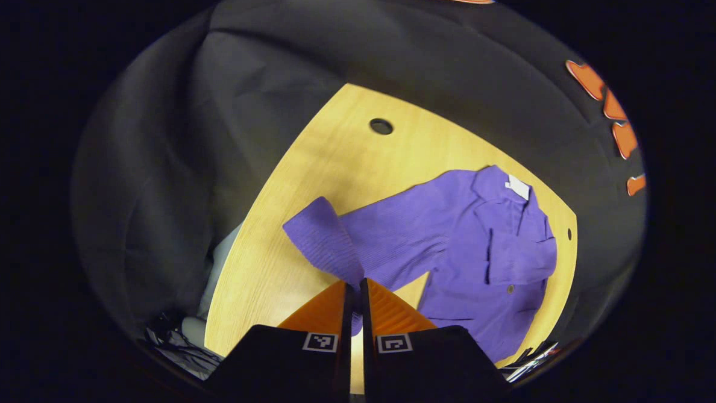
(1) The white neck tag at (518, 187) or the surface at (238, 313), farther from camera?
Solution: The white neck tag at (518, 187) sits farther back.
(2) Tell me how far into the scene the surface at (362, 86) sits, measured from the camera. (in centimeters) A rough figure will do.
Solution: 46 cm.
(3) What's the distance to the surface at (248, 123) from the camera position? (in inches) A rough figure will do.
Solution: Around 22 in.
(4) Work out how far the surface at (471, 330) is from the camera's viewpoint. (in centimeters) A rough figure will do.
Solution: Roughly 25 cm.
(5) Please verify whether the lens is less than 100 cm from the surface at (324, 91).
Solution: yep
